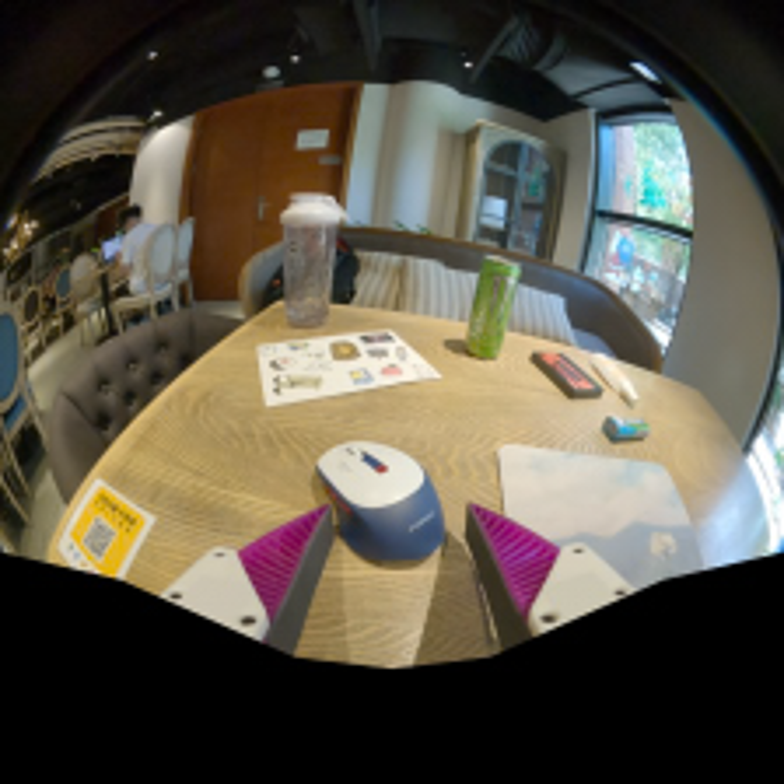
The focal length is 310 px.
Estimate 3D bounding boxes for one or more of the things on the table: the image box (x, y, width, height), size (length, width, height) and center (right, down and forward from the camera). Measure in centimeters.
- white and blue computer mouse: [318, 441, 126, 119]; [9.8, 6.2, 3.8]; [-1.0, 7.5, 20.3] cm

